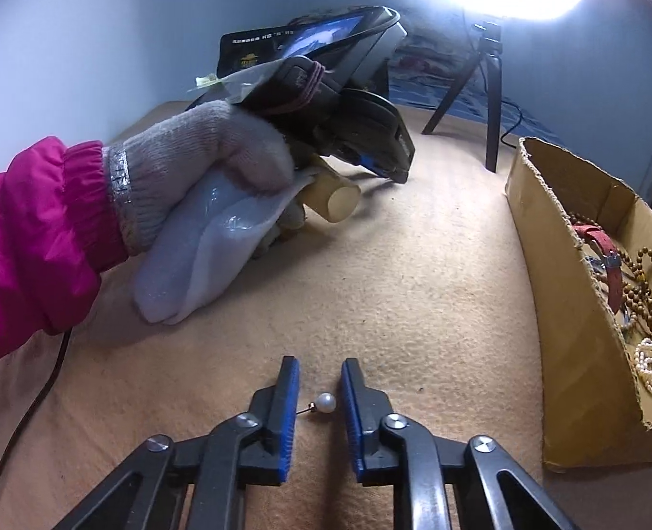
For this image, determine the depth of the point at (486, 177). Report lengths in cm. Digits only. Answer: 28.1
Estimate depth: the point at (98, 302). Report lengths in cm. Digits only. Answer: 15.6
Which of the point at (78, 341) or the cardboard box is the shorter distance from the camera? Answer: cardboard box
